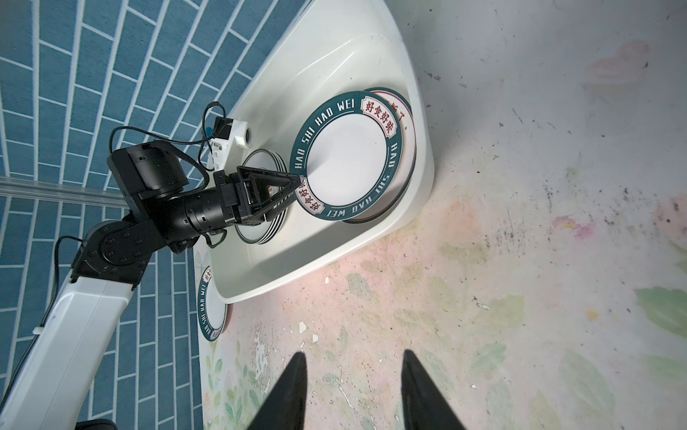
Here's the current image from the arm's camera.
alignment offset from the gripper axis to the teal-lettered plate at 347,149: right by 2 millimetres, up by 20 millimetres
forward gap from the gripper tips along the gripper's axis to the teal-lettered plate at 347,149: 297 millimetres
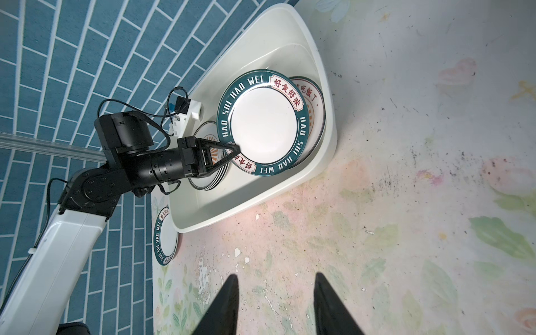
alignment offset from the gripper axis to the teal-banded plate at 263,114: left by 12 millimetres, up by 23 millimetres
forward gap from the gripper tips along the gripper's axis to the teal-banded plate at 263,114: 300 millimetres
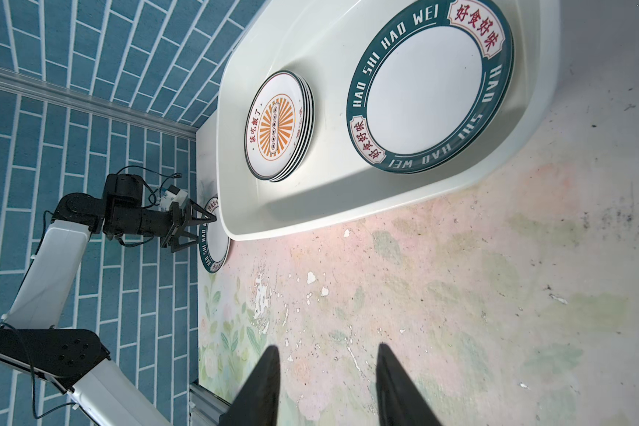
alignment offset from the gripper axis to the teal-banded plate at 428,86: right by 122 millimetres, up by 82 millimetres
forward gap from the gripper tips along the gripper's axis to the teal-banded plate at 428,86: 247 millimetres
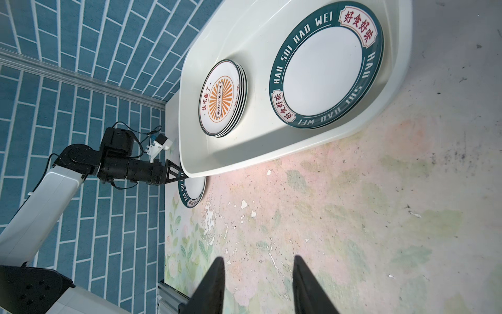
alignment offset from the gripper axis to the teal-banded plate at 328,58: right by 121 millimetres, up by 102 millimetres
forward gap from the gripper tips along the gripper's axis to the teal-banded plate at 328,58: 261 millimetres
